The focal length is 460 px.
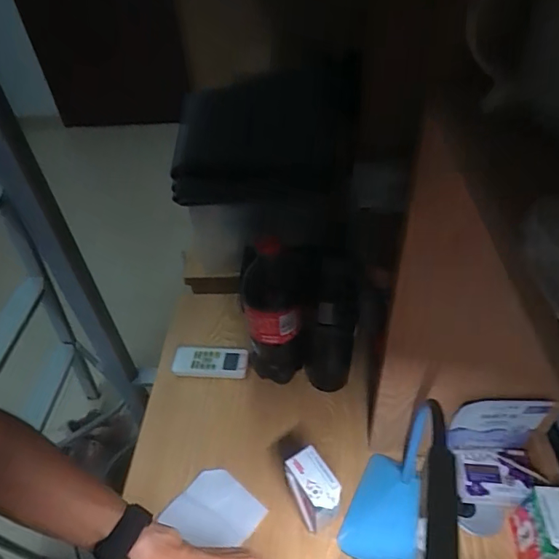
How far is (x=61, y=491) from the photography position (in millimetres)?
434

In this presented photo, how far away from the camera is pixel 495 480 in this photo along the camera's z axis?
61.3 cm

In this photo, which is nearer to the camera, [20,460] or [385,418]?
[20,460]

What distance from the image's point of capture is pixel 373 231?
77.2 centimetres

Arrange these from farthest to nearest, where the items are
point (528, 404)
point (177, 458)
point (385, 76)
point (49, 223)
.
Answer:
point (49, 223), point (177, 458), point (528, 404), point (385, 76)

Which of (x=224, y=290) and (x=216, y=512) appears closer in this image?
(x=216, y=512)

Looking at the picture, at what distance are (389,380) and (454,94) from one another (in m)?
0.335

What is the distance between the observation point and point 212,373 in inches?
31.17

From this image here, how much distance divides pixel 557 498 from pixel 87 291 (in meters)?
0.893

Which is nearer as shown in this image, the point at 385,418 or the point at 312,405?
the point at 385,418

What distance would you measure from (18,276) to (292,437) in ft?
2.984

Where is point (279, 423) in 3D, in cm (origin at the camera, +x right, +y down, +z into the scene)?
(-0.1, 23.2, 73.5)

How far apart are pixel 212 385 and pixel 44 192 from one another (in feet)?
1.541

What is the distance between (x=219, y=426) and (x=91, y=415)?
95.4cm

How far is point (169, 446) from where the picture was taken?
73.1cm

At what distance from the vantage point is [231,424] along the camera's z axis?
749mm

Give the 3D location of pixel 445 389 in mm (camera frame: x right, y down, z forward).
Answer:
(200, 132, 552)

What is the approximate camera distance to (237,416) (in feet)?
2.476

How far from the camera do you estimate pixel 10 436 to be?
42.2 centimetres

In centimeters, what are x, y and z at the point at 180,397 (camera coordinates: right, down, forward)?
(-16.9, 20.2, 77.9)

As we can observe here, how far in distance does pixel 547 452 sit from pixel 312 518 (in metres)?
0.334

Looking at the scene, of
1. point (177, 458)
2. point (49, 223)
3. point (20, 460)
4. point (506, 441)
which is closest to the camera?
point (20, 460)

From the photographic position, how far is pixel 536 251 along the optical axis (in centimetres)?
17.2
